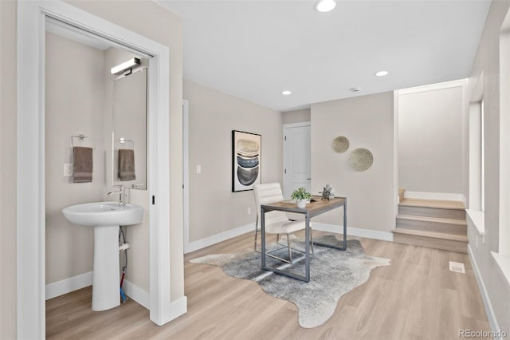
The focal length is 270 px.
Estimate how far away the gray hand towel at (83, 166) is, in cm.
263.1
